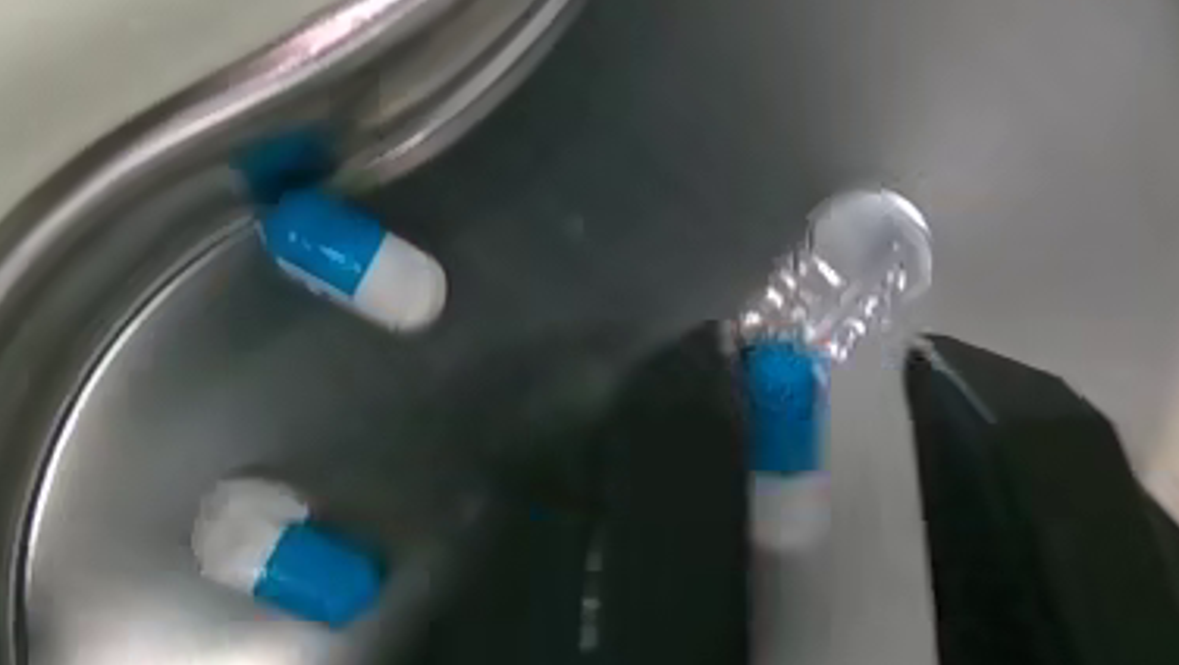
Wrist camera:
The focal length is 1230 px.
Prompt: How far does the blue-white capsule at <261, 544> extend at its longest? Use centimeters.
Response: About 1.9cm.

